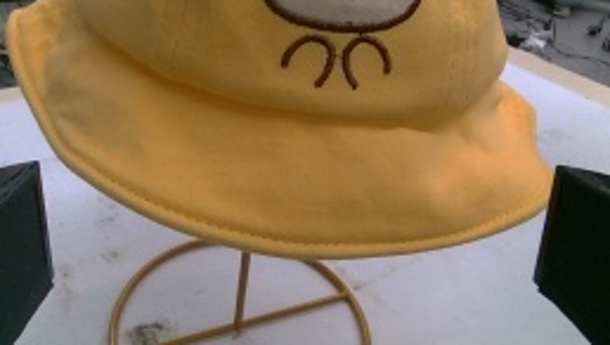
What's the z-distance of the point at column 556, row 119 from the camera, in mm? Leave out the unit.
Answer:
628
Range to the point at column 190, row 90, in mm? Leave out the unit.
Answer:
146
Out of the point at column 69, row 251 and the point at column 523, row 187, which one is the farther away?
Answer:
point at column 69, row 251
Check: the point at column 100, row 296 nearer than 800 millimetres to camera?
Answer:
Yes.
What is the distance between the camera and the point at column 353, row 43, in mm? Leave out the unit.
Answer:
146
